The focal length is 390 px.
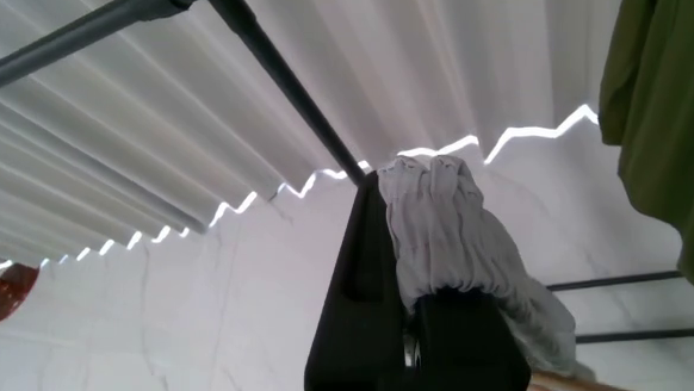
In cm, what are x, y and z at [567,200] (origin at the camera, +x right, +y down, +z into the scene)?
(68.2, 1.6, 117.5)

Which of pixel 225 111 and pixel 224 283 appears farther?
pixel 224 283

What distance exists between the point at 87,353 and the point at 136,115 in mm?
1176

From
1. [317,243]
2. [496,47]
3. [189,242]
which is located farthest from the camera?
[189,242]

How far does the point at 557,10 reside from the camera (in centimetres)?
96.5

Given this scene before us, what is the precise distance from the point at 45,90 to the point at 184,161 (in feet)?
1.500

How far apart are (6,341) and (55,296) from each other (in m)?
0.316

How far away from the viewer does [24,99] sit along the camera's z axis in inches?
47.47

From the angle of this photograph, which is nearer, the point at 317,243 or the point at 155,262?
the point at 317,243

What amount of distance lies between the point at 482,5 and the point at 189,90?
2.809ft

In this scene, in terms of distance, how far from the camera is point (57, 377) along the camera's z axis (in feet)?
5.749

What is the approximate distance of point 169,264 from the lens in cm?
180.9

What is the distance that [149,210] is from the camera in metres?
1.730

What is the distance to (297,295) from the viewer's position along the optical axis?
4.717ft

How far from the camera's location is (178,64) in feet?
3.614

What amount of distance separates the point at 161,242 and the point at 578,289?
5.786 feet

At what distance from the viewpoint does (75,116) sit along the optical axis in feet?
4.154

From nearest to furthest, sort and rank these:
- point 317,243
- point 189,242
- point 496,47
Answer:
point 496,47
point 317,243
point 189,242

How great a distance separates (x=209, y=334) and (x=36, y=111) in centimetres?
96.3

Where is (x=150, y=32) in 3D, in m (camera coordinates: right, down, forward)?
(-0.506, -0.422, 1.007)

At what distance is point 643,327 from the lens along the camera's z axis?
949 millimetres

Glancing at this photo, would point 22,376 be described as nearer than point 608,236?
No

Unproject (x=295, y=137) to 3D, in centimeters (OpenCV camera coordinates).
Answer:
(-18.5, -21.0, 140.9)
